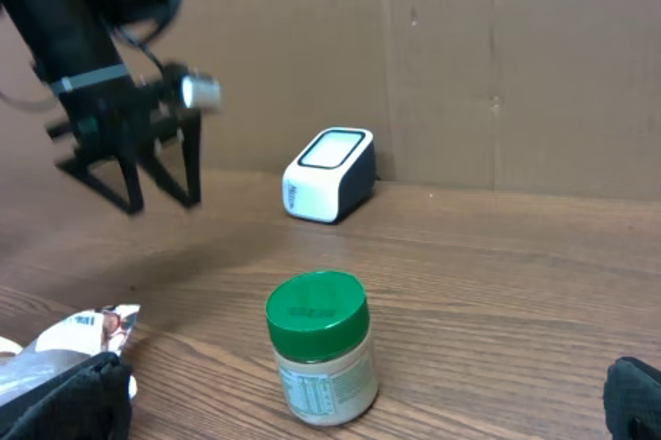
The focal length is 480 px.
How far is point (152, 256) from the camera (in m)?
0.569
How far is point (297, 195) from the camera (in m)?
0.606
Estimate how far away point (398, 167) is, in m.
0.698
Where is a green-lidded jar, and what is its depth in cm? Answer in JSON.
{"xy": [316, 304], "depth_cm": 30.4}
